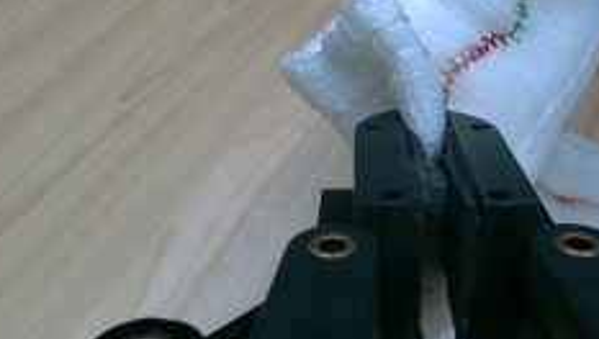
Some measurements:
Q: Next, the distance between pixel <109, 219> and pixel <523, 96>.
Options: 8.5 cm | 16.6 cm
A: 16.6 cm
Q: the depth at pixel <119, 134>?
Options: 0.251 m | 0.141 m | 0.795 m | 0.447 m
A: 0.251 m
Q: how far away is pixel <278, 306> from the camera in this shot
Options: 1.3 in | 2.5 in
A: 2.5 in
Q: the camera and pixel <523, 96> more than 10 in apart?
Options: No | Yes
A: No
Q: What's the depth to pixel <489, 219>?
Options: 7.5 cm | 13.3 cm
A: 7.5 cm
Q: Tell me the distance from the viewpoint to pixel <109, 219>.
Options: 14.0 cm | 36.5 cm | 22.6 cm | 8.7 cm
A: 22.6 cm
